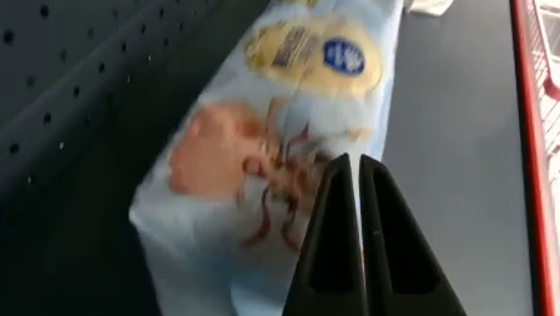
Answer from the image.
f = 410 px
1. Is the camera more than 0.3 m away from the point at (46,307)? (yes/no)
No.
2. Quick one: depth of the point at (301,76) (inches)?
6.6 in.
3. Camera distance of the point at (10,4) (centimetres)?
20.9 cm.
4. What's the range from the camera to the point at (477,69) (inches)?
14.4 in.
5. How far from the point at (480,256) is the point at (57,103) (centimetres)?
26.5 cm.
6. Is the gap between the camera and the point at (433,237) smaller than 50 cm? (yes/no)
Yes.
